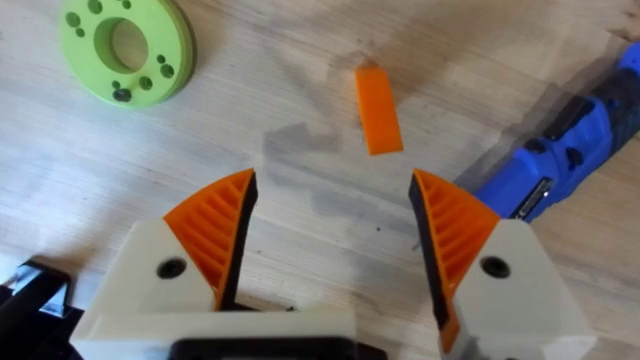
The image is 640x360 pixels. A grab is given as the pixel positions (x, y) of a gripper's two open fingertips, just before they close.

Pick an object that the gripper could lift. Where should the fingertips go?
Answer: [[342, 114], [410, 103]]

